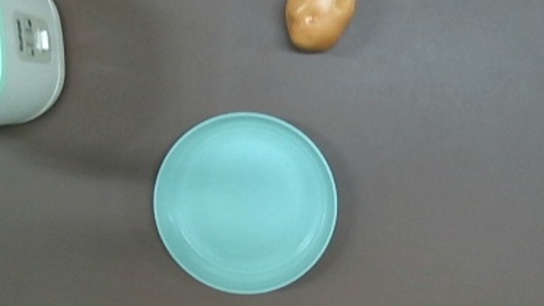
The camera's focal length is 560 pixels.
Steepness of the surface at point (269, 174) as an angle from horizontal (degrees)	1 deg
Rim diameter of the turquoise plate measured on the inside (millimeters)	186 mm
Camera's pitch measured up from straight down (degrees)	7 deg
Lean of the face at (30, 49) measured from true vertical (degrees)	4 deg
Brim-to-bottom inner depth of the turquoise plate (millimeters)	15 mm
